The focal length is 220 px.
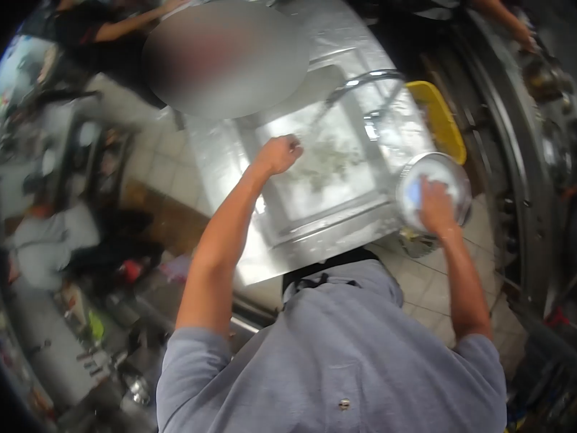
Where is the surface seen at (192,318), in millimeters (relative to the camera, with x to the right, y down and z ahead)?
(-132, 138, 259)

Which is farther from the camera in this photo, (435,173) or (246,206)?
(435,173)

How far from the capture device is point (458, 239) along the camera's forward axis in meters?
0.340

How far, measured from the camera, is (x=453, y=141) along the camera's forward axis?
0.732 m

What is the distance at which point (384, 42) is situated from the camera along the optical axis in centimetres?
99.3

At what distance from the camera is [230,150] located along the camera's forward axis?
2.009 ft

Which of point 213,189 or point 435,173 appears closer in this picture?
point 435,173

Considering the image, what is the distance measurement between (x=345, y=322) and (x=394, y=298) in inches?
9.38

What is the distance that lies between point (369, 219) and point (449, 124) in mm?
641

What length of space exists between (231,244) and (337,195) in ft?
1.819

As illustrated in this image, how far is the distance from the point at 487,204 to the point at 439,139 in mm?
858

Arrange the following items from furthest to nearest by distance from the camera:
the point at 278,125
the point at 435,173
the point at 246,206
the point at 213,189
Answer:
the point at 278,125
the point at 213,189
the point at 435,173
the point at 246,206

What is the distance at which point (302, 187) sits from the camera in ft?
2.818

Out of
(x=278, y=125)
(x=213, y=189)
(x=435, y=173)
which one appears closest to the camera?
(x=435, y=173)

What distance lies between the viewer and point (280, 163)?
47.3cm

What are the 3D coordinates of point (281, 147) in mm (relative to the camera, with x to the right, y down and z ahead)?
(-16, -156, 485)

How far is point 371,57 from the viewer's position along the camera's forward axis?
50.0cm

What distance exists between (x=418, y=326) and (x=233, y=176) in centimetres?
59.3

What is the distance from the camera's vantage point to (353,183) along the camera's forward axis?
0.811 m

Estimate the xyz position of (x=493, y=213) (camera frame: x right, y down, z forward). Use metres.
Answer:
(1.431, -0.022, 1.057)

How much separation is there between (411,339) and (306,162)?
0.711 meters

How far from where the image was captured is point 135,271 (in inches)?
57.50

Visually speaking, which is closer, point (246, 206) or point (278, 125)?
point (246, 206)
